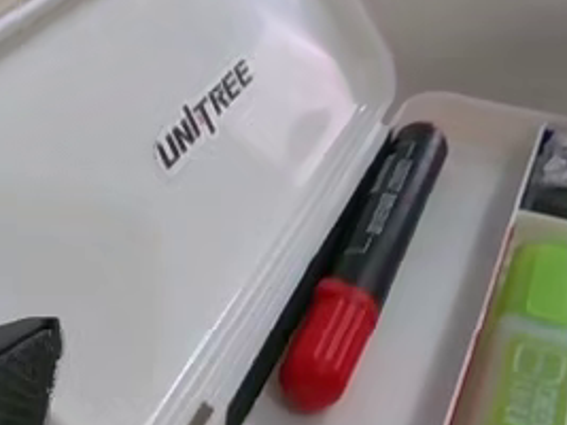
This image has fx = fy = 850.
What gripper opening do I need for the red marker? about 1.6 centimeters
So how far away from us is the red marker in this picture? about 21.7 centimeters
